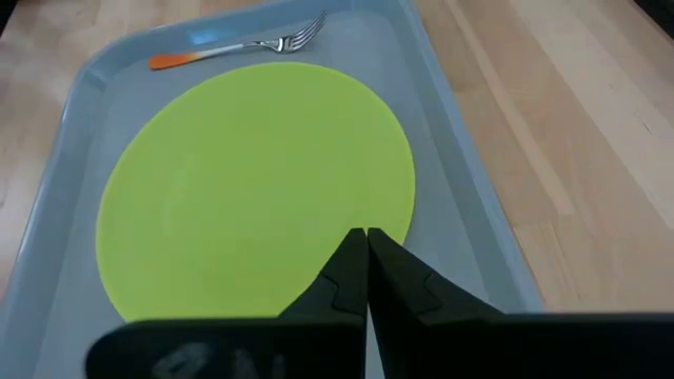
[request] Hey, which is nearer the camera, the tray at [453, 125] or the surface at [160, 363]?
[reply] surface at [160, 363]
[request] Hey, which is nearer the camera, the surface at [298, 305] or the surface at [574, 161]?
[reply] surface at [298, 305]
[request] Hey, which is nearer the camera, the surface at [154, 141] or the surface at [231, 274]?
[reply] surface at [231, 274]
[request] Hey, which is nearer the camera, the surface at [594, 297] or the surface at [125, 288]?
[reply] surface at [594, 297]
